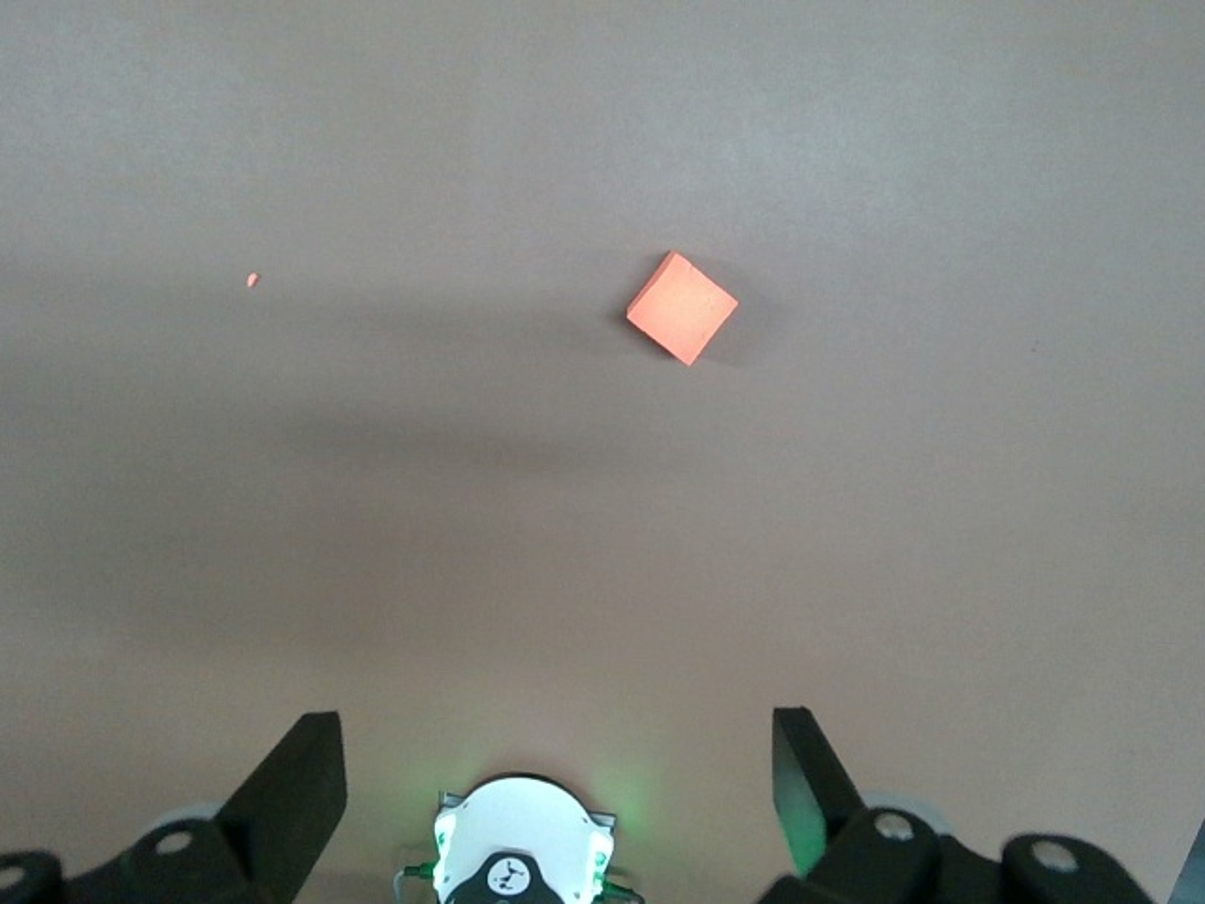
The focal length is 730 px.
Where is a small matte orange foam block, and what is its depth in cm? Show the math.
Pixel: (680, 306)
Edge pixels: (648, 282), (714, 333)
Size in pixels = √((714 - 648)² + (333 - 282)²) = 83 px
Physical size ≈ 6.5 cm
Depth = focal length × physical size / size in pixels = 730 × 6.5 / 83 = 57.2 cm
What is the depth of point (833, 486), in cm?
64.5
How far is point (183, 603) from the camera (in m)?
0.727
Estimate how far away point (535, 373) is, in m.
0.632
